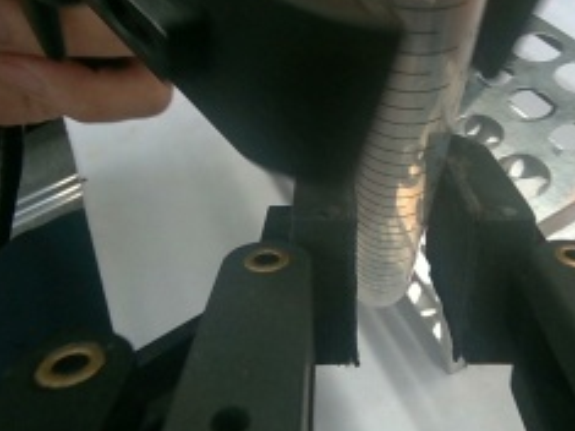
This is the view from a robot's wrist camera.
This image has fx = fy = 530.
The range from the camera to the surface at (x=471, y=295) is 7.8 cm.
The range from the camera to the surface at (x=13, y=348) is 30.2 cm.
The range from the camera to the surface at (x=243, y=206) is 28.2 cm.
The range from the camera to the surface at (x=145, y=219) is 29.4 cm.
The range from the camera to the surface at (x=554, y=358) is 6.5 cm.
